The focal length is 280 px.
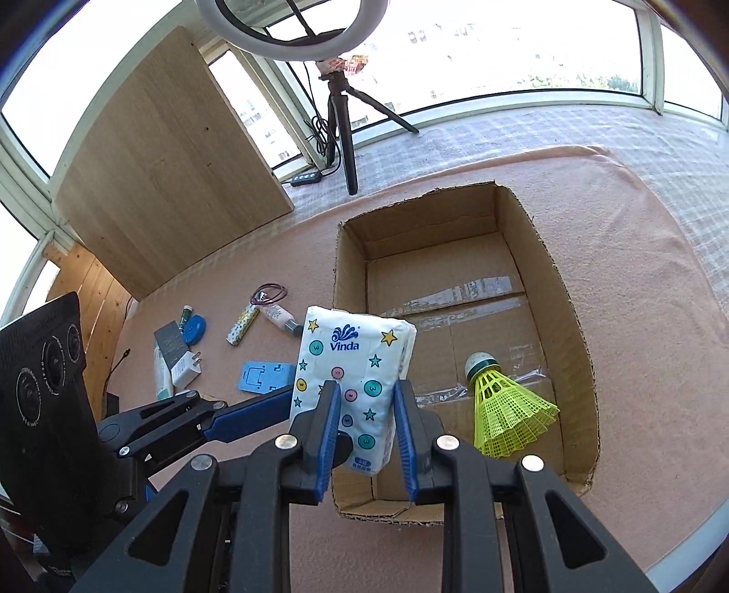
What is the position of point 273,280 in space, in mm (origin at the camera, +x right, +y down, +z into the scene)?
(-128, -51, 374)

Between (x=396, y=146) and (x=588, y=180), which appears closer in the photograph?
(x=588, y=180)

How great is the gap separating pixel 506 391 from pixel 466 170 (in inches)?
12.15

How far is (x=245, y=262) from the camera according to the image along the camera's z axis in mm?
430

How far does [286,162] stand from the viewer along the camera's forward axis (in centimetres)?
52.0

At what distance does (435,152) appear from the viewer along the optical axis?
38.7 cm

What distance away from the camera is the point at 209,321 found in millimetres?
396

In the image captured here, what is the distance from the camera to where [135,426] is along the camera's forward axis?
102mm

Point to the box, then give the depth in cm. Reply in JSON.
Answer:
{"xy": [548, 304], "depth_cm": 18.4}

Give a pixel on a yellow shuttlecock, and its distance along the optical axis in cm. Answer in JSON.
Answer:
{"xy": [506, 405], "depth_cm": 15.4}

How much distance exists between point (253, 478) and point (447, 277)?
0.25 m

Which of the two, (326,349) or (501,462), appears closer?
(501,462)

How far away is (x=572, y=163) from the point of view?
273mm

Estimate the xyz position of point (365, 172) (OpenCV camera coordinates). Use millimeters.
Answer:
(-1, -240, 425)

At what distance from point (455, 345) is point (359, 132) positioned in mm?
471

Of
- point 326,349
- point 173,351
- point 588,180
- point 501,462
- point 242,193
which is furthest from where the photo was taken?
point 242,193

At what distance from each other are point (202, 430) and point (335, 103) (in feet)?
1.40

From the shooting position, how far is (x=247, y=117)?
1.398ft

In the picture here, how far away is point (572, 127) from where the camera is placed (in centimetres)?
31.1
